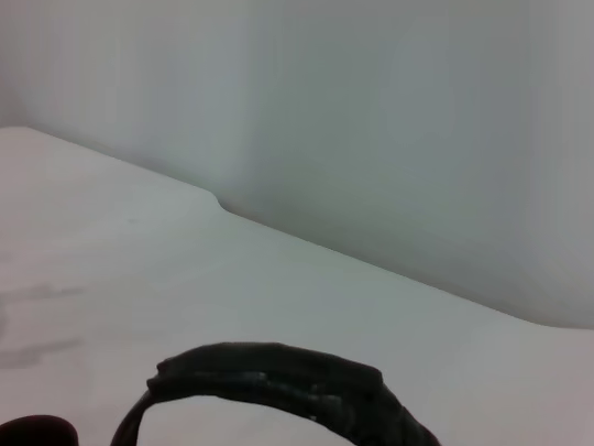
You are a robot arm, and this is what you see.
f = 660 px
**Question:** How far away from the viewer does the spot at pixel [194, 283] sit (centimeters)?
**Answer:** ~52.9 centimeters

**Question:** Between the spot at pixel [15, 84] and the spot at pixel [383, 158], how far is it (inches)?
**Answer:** ~24.0 inches

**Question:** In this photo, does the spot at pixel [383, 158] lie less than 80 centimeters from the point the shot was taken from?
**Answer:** yes

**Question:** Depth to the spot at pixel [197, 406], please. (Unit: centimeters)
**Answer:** ~39.6 centimeters

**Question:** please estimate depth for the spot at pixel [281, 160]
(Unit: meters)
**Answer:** ~0.629 meters

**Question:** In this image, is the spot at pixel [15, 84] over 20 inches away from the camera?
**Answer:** yes

